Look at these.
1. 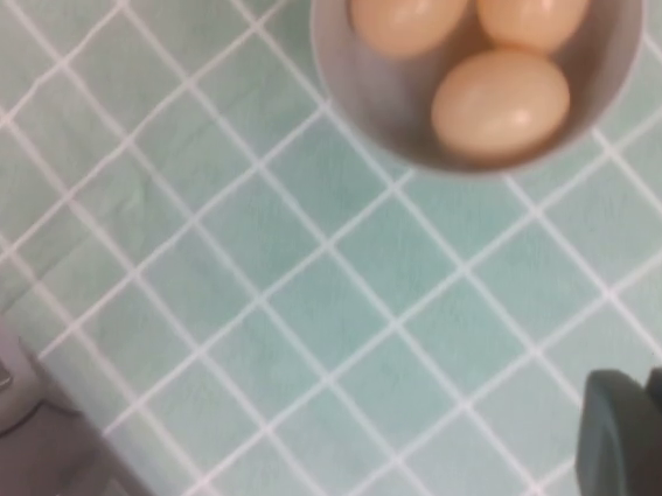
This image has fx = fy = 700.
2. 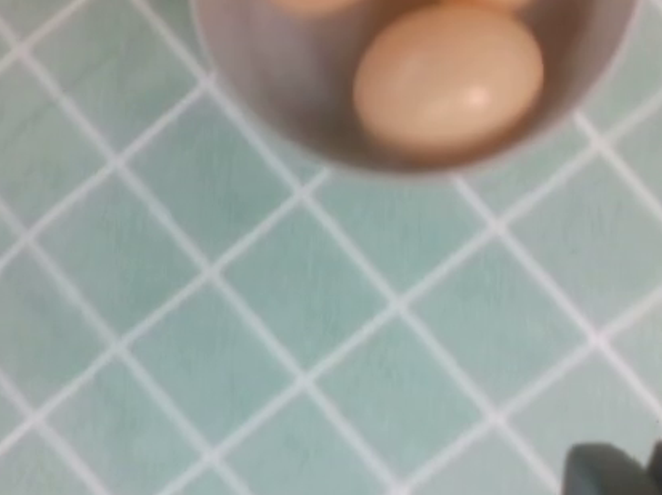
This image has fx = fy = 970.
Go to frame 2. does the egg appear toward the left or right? right
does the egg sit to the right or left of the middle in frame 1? right
